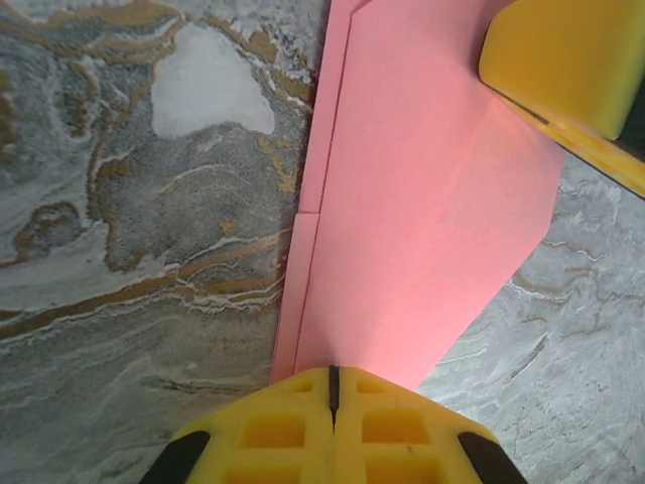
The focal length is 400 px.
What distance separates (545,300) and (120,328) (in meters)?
0.143

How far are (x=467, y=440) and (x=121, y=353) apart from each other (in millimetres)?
60

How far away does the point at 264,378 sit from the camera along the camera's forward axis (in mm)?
87

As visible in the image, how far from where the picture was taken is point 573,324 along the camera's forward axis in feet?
0.549

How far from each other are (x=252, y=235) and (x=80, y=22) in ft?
0.139

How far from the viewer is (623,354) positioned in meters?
0.210

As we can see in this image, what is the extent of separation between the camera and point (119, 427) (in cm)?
7.2

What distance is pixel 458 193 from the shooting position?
0.106 metres

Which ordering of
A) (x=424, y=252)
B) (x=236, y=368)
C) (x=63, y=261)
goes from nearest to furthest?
(x=63, y=261), (x=236, y=368), (x=424, y=252)

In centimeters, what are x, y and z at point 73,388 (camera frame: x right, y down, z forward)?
(-4.3, 2.5, 6.7)

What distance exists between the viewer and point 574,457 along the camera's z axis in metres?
0.207

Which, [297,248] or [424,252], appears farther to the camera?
[424,252]

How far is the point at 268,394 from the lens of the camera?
0.076m

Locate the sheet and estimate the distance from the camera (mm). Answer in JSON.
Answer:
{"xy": [423, 202], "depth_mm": 99}

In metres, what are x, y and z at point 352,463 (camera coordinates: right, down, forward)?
(0.003, 0.031, 0.055)

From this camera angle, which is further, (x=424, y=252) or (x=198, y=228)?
(x=424, y=252)

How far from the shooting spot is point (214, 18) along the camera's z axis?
0.212ft

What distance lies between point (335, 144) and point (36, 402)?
0.070 m
